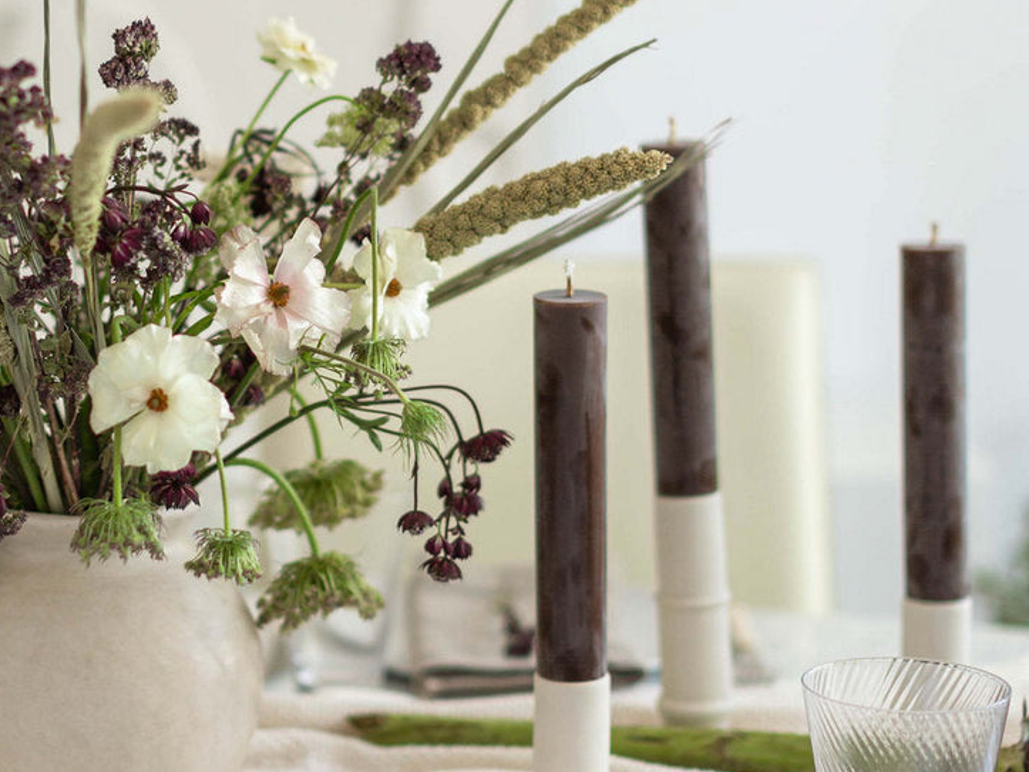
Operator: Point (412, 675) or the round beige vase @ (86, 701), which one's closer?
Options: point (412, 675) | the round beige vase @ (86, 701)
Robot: the round beige vase @ (86, 701)
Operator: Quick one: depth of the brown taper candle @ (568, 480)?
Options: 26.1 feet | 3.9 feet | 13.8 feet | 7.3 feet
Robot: 3.9 feet
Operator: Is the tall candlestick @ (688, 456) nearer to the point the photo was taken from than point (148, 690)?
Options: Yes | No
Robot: No
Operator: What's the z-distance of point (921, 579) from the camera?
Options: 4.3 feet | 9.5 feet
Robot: 4.3 feet
